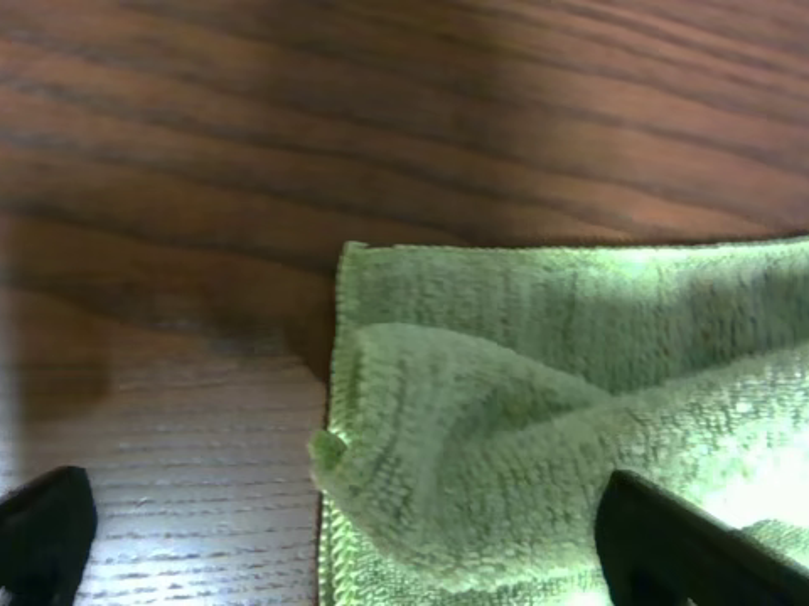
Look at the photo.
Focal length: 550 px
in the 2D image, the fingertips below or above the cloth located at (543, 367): Below.
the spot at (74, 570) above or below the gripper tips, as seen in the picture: Below.
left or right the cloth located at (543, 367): Right.
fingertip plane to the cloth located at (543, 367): 4.7 cm.
